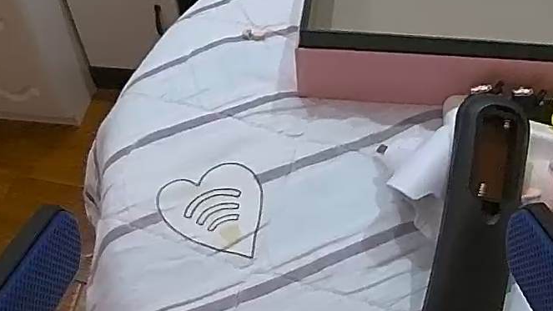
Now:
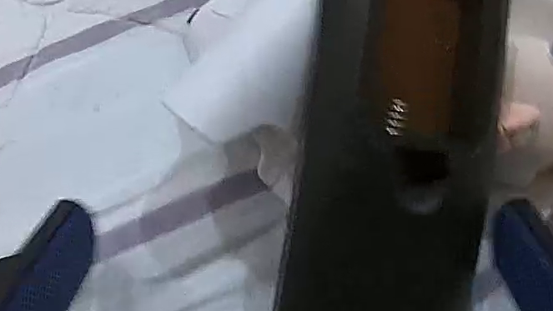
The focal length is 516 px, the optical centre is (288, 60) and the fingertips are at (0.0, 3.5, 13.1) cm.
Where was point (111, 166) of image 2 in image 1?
[344, 219]
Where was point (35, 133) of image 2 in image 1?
[301, 202]
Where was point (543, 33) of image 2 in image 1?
[547, 157]
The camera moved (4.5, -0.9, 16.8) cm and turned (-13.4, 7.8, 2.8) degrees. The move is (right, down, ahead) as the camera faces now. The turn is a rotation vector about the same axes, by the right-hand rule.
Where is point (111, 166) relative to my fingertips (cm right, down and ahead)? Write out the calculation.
Match in image 1: (344, 219)
Lens distortion: too large to triangulate
Estimated depth ≈ 13.8 cm
Right of the camera ≈ -5.0 cm
Down from the camera ≈ 3.0 cm
Offset = (right, down, depth) - fingertips = (-5.0, 3.0, 13.8) - (0.0, 3.5, 13.1) = (-5.0, -0.5, 0.7) cm
Would closing now pinch that exact spot? no
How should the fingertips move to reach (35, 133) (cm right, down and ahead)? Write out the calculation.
Match in image 1: (301, 202)
Lens distortion: too large to triangulate
Estimated depth ≈ 14.2 cm
Right of the camera ≈ -7.7 cm
Down from the camera ≈ 2.2 cm
Offset = (right, down, depth) - fingertips = (-7.7, 2.2, 14.2) - (0.0, 3.5, 13.1) = (-7.7, -1.3, 1.1) cm
Would closing now pinch that exact spot? no
